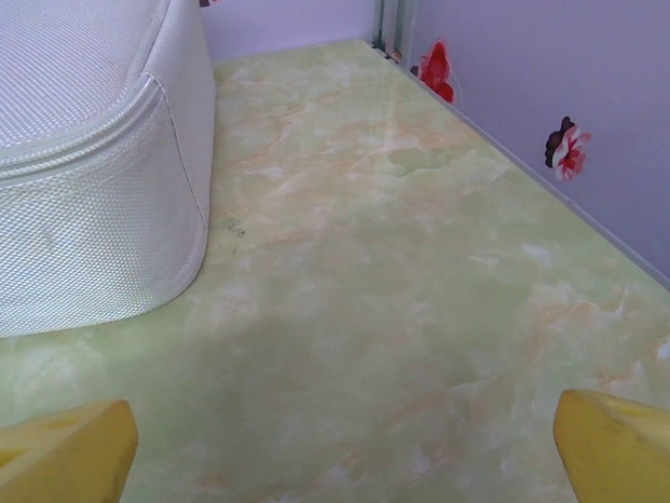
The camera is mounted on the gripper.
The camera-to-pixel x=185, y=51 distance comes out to 21 centimetres.
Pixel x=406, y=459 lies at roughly 15 centimetres from the camera.
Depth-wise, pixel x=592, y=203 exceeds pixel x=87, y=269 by 15 centimetres.
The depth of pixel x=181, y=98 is 19 centimetres.
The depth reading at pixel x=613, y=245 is 23 centimetres.
